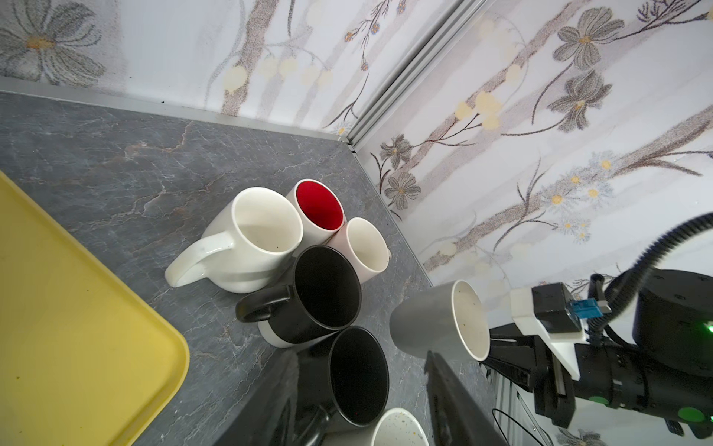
> Please identify whether the black mug located at x=278, y=304 or the tray located at x=95, y=356 is farther from the gripper's fingertips.
A) the tray
B) the black mug
A)
> If the gripper stays put, does the white mug located at x=251, y=246 need to shift left to align with it?
A) No
B) Yes
A)
> Picture-wise, is the tray located at x=95, y=356 up or down from the white mug located at x=251, y=246?
A) up
B) down
B)
> Would a 30 centimetres advance of the gripper leave its fingertips short of the spot where they're even with the white mug located at x=251, y=246?
A) Yes
B) No
B)
